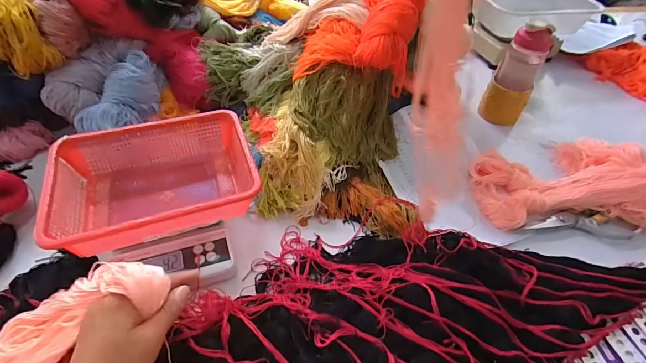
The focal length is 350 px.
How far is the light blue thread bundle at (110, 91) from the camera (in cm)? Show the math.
Edges: (44, 84), (165, 83)
Physical span ≈ 19.9 cm
Span in pixels = √((165 - 44)² + (84 - 83)²) = 121 px
Distance = focal length × physical span / span in pixels = 350 × 19.9 / 121 = 57.6 cm
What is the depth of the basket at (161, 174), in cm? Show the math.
Edges: (36, 213), (259, 176)
Physical span ≈ 31.5 cm
Span in pixels = √((259 - 36)² + (213 - 176)²) = 226 px
Distance = focal length × physical span / span in pixels = 350 × 31.5 / 226 = 48.8 cm
